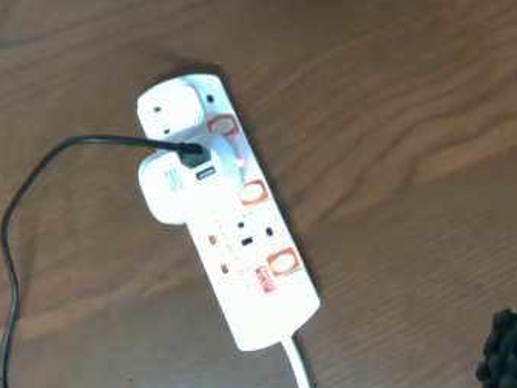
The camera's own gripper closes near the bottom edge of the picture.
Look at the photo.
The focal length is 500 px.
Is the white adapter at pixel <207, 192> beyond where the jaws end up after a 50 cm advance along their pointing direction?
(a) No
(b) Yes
a
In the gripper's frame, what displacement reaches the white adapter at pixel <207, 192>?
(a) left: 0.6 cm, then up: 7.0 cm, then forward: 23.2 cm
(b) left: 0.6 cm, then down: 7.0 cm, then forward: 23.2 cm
b
